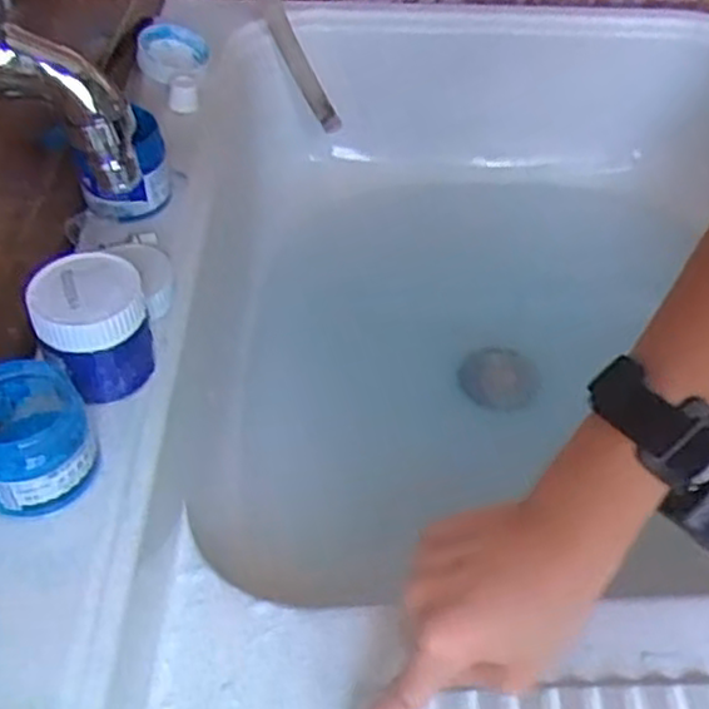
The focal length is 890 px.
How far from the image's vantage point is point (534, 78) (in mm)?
849

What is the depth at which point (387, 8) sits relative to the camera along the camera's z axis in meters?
0.833

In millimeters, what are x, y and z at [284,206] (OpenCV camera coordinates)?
(-66, -142, 845)

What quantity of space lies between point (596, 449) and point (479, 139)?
55.5cm

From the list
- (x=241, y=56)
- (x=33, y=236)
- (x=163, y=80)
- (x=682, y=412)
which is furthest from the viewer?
(x=241, y=56)

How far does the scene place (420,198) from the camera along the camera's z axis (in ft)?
2.949

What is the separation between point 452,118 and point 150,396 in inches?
19.80

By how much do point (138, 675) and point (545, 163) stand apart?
0.639 metres

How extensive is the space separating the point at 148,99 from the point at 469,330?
43.7 centimetres

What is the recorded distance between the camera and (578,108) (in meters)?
0.862

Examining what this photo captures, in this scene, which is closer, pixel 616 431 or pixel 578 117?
pixel 616 431

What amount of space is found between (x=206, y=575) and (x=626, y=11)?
661 mm

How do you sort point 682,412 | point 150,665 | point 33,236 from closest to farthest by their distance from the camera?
point 682,412
point 150,665
point 33,236

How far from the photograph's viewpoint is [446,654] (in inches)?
15.06

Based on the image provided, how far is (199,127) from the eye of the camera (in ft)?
2.263

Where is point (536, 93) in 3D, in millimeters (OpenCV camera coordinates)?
(176, -252, 855)

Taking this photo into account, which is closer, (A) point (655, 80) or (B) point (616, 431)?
(B) point (616, 431)

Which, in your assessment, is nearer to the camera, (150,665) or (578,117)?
(150,665)

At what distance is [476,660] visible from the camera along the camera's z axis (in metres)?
0.384

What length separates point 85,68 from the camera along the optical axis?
10.65 inches

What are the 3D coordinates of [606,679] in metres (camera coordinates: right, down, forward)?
(0.122, 0.157, 0.435)

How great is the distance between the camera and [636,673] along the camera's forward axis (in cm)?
43.6

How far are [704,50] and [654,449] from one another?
606 mm
